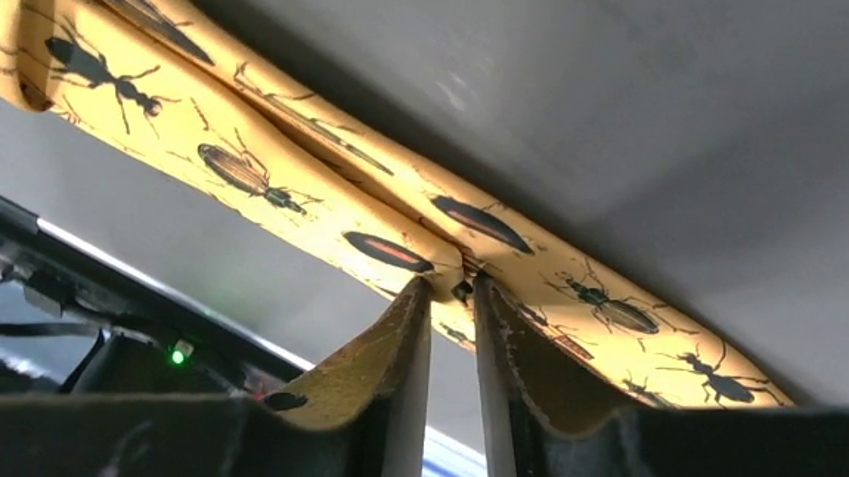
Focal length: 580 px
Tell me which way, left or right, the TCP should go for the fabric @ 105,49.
left
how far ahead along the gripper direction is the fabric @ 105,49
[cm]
1.4
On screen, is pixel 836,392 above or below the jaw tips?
below
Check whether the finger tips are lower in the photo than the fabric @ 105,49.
yes
